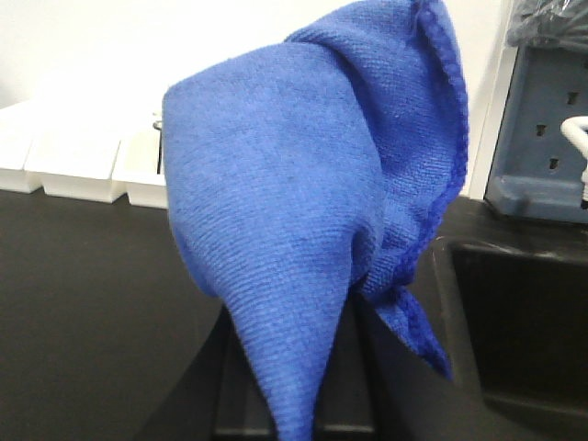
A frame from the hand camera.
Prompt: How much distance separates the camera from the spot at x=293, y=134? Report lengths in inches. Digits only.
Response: 4.2

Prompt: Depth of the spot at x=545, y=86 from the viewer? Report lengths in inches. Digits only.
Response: 28.8

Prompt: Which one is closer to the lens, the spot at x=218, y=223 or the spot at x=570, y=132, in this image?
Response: spot at x=218, y=223

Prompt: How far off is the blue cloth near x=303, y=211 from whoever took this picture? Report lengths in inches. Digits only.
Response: 3.8

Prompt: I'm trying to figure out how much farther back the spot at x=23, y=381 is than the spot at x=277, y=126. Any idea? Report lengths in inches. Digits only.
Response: 11.9

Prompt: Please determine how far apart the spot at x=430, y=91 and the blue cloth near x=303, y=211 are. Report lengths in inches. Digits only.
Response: 2.1

